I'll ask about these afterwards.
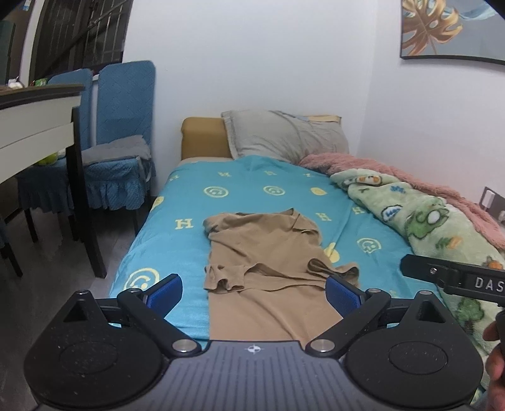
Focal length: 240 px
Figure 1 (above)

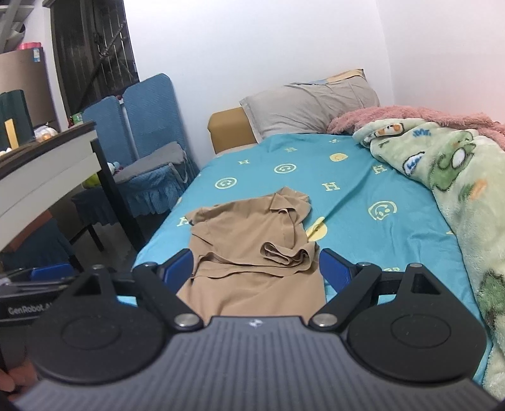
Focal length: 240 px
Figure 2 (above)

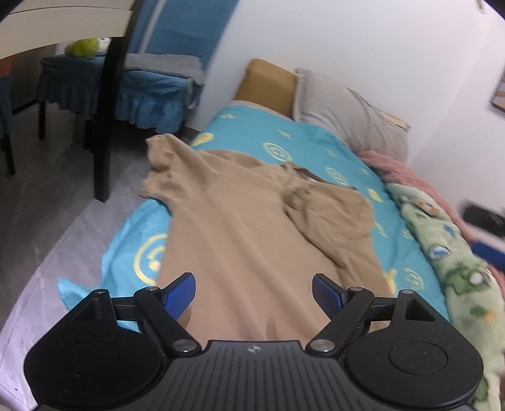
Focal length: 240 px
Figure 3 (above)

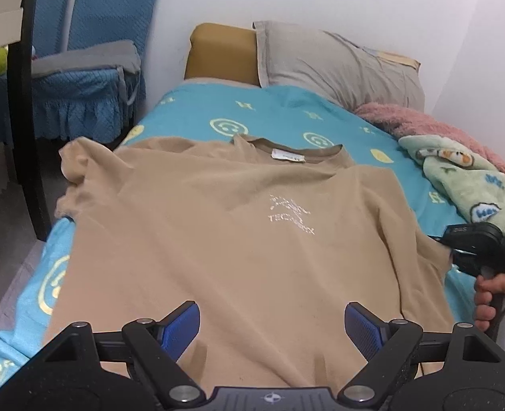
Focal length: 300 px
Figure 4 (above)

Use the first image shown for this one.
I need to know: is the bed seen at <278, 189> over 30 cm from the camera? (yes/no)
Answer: yes
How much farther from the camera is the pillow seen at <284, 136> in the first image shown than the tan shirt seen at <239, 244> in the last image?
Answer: 81.7 cm
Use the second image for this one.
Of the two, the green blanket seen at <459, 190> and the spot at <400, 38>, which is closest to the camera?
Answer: the green blanket seen at <459, 190>
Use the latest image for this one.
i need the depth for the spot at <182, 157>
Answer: around 39.9 cm
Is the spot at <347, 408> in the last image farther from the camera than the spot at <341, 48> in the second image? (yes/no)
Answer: no
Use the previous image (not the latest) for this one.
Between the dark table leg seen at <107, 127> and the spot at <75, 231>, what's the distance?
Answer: around 34.2 cm
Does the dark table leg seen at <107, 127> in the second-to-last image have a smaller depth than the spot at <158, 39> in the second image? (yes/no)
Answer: yes
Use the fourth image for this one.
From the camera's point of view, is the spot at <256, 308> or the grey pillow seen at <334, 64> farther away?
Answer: the grey pillow seen at <334, 64>
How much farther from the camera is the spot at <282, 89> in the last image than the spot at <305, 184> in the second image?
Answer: 19.2 cm
